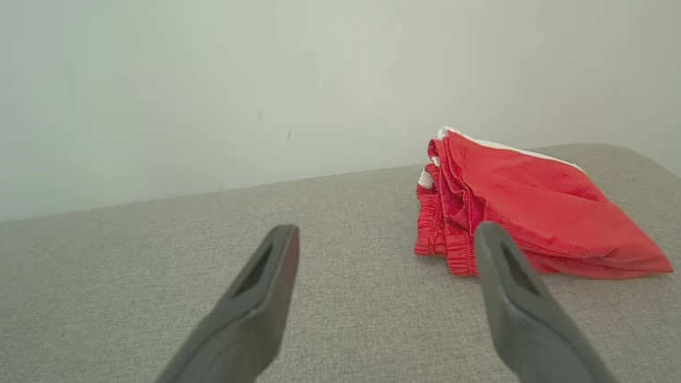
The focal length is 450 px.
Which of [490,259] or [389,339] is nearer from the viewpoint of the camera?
[490,259]

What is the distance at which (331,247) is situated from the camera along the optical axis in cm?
36.2

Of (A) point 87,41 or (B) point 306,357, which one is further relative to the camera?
(A) point 87,41

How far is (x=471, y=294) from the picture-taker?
292 millimetres

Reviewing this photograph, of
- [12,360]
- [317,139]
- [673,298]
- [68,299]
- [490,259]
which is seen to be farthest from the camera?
[317,139]

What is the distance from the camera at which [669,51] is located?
21.98 inches

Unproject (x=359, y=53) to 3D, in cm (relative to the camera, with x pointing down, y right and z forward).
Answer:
(-18.0, 2.5, 58.2)

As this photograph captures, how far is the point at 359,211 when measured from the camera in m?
0.407

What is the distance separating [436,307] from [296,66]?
40.6cm

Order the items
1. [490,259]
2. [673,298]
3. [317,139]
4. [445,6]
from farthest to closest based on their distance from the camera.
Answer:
[317,139] → [445,6] → [673,298] → [490,259]

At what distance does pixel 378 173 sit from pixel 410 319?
227mm

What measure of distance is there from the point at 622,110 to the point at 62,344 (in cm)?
69.4

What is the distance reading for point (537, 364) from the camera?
0.069 metres

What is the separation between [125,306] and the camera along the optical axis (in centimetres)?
34.0

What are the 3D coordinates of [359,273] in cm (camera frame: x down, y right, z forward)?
(6.0, 1.4, 32.8)

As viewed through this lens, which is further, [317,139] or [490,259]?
[317,139]

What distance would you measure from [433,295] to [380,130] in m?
0.367

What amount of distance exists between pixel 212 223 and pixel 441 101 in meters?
0.347

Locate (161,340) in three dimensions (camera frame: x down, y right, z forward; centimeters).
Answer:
(9.7, -11.5, 30.4)

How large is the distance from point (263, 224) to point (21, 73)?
0.430 meters

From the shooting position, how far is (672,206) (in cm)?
36.2

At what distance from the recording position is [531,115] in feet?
2.001

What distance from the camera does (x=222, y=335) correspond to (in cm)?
8.0
